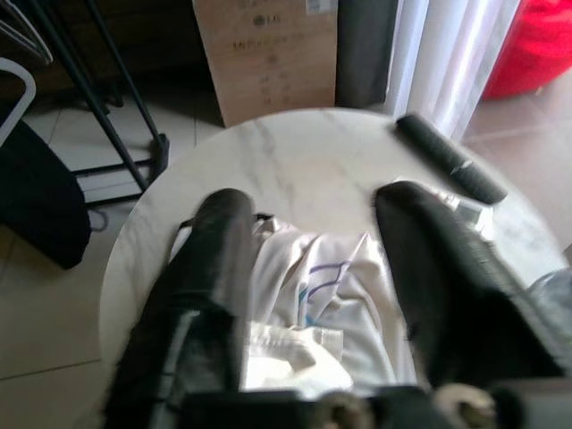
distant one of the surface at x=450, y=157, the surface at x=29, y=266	the surface at x=29, y=266
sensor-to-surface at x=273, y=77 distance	42 inches
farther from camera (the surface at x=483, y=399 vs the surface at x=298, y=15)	the surface at x=298, y=15
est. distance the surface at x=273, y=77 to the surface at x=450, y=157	29 inches
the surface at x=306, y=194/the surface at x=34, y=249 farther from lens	the surface at x=34, y=249
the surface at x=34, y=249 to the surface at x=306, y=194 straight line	37 inches
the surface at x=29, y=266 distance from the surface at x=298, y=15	39 inches
